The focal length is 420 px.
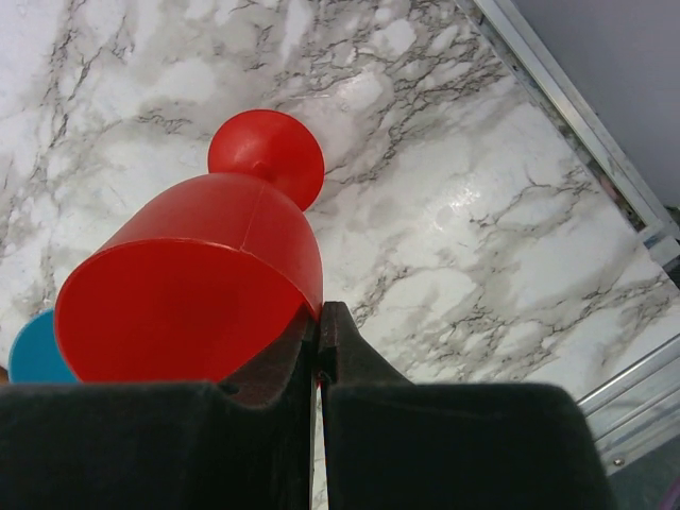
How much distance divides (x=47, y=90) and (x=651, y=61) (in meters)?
0.427

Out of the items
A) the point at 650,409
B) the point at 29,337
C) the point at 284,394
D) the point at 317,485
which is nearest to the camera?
the point at 284,394

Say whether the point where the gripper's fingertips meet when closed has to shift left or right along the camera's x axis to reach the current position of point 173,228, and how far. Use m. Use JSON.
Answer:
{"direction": "left", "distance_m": 0.040}

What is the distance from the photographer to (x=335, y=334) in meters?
0.109

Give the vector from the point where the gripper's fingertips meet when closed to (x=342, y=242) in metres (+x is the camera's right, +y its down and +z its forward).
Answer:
(0.007, -0.030, 0.189)

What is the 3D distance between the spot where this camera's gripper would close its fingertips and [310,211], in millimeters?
190

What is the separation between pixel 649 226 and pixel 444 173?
0.172m

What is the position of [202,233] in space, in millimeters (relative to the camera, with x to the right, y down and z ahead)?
(-39, -7, 116)

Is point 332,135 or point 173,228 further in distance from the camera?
point 332,135

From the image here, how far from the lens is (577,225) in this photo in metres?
0.328

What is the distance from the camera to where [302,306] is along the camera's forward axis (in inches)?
5.28

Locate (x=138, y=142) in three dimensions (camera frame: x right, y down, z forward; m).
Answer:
(-0.156, -0.087, 0.318)

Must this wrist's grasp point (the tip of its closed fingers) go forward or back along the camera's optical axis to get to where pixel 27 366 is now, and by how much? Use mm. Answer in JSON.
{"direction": "forward", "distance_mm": 43}

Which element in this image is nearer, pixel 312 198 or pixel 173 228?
pixel 173 228

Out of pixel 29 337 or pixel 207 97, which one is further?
pixel 207 97

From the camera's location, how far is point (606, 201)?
0.321m

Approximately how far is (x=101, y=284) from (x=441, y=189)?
0.826 ft

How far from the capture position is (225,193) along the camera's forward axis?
14.1cm

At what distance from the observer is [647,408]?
0.378m

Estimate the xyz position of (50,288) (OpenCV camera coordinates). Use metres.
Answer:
(-0.252, 0.027, 0.358)

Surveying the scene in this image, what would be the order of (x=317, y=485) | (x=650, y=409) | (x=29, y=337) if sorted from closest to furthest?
(x=317, y=485) < (x=29, y=337) < (x=650, y=409)

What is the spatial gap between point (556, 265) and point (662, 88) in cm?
14.1

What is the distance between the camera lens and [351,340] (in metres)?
0.105

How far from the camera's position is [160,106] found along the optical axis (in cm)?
30.9

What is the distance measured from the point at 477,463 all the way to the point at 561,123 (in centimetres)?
33.7

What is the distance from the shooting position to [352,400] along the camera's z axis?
3.4 centimetres

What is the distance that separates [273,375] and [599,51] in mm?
318
